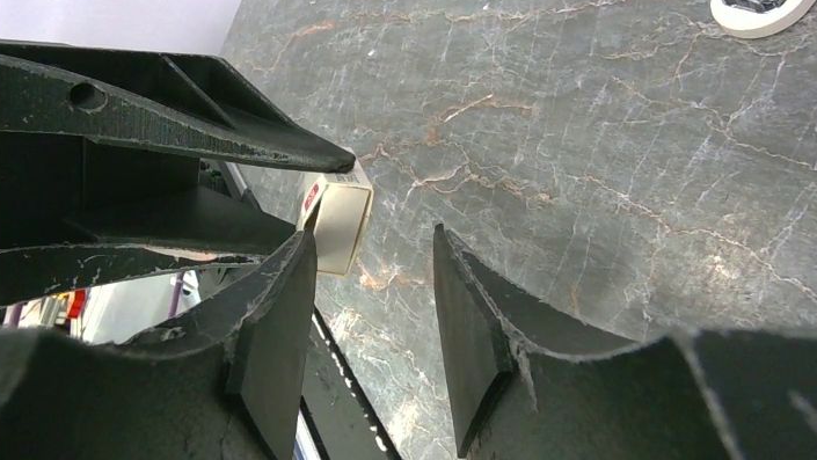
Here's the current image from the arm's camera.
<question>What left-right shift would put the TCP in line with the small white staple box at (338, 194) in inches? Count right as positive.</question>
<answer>-0.4</answer>
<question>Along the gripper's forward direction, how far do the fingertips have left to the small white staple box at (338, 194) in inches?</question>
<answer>0.4</answer>
